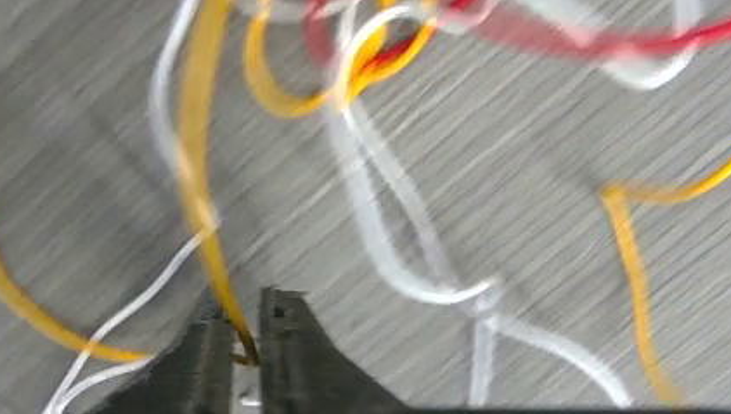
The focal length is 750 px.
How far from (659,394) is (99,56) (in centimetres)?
15.5

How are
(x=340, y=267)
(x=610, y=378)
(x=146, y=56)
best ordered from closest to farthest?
1. (x=146, y=56)
2. (x=340, y=267)
3. (x=610, y=378)

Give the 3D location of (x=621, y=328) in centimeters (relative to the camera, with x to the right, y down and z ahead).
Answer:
(6.0, 2.9, 18.7)

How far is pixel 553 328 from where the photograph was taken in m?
0.18

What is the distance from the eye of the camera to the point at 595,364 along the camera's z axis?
18.9 cm

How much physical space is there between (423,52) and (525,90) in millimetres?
24

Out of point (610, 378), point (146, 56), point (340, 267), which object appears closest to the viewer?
point (146, 56)

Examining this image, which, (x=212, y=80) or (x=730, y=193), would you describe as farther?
(x=730, y=193)

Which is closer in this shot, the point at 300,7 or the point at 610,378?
the point at 300,7

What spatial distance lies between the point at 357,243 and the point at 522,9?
0.06m

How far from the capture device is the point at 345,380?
0.311 feet

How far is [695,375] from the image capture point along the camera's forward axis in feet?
0.64

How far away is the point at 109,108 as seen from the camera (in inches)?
5.66

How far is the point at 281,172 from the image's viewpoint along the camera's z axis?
0.16m

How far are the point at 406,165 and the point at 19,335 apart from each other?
3.59 inches

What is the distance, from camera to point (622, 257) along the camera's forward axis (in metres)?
0.18

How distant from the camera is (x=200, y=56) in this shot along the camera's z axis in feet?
0.47

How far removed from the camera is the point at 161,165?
15.0 centimetres

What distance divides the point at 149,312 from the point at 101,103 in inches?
1.85

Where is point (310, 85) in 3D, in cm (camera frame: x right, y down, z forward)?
(-1.1, -2.4, 15.1)

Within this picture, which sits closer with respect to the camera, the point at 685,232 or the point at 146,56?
the point at 146,56

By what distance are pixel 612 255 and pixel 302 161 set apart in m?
0.08

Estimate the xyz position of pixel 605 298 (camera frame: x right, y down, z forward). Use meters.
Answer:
(0.055, 0.021, 0.183)
